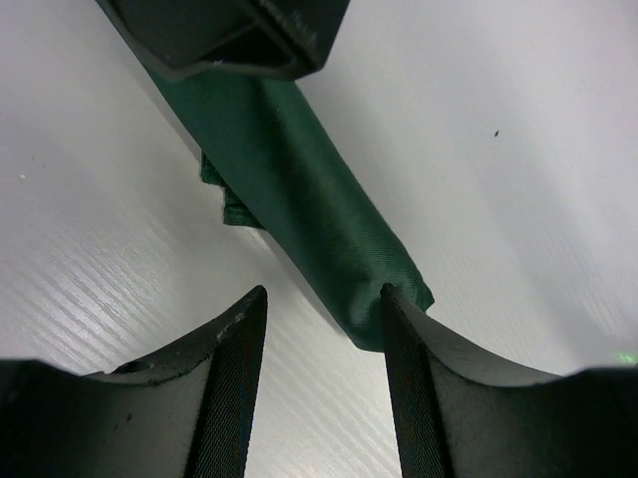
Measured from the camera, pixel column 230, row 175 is 0.15 m away.
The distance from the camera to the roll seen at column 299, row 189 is 0.15 m.
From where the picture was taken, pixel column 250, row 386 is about 0.12 m away.
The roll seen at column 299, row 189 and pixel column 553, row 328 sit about 0.20 m from each other.
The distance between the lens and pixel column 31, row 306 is 0.14 m.
